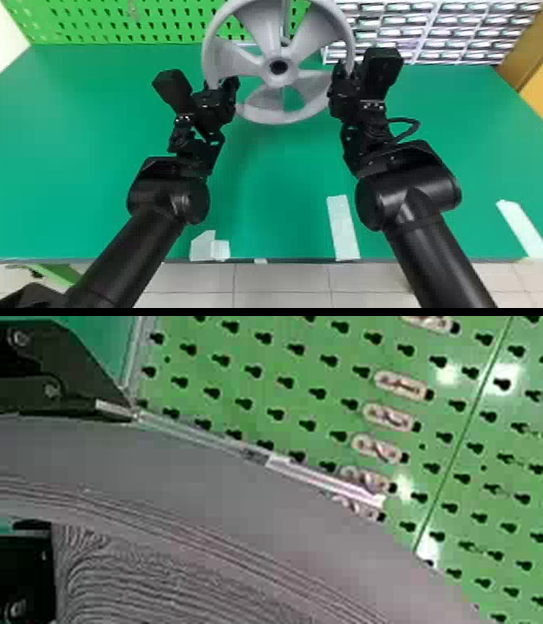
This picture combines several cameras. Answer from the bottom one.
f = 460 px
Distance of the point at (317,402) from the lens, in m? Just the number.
0.680
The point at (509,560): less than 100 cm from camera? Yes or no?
yes
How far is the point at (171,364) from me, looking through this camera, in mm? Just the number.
695
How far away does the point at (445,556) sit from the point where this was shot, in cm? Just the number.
70.9
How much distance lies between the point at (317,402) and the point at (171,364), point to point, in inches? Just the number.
8.7
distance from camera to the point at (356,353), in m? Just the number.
0.656
